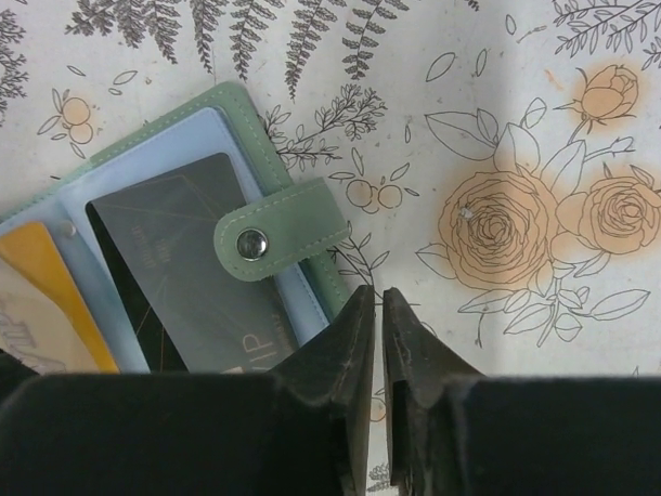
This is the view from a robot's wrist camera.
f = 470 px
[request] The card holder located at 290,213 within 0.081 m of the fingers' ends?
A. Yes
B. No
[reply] A. Yes
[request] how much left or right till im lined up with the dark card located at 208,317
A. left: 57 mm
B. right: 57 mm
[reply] A. left: 57 mm
